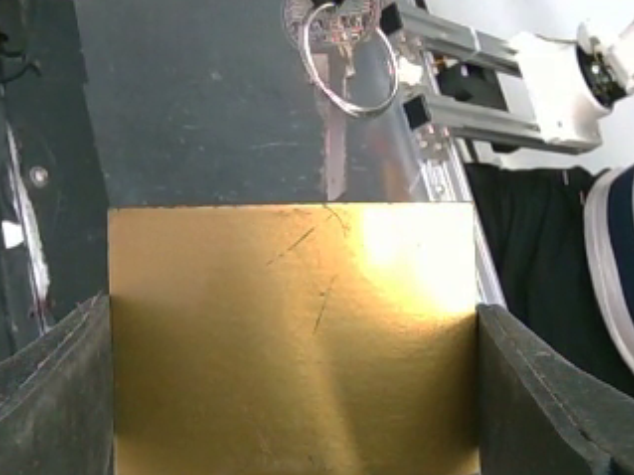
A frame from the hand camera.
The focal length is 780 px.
Question: Distance of the point at (197,309) from camera < 0.23 metres? (yes/no)
Answer: yes

Question: Which one is more distant from the lens: the point at (299,195) or the point at (551,146)?
Answer: Probably the point at (551,146).

Question: What's the camera depth reading for the point at (32,130) (meters)?
Answer: It's 0.492 metres away.

Question: Which is nearer to the camera, would you say: the point at (420,28) or the point at (16,346)?
Answer: I'd say the point at (16,346).

